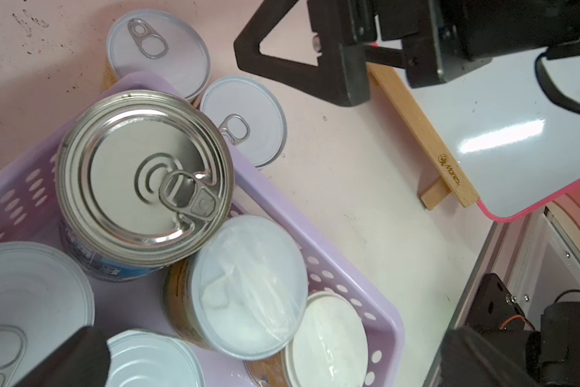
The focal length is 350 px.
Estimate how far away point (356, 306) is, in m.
0.260
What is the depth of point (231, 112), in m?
0.270
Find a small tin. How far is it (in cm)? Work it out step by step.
Pixel: (143, 176)
Edges: (135, 90), (154, 270)
Span in pixels = sqrt((154 - 135)**2 + (270 - 90)**2) = 181 px
Actual span ~ 8.6 cm
Depth = focal length * actual span / span in pixels = 350 * 8.6 / 181 = 16.6 cm
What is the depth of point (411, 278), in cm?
38.1
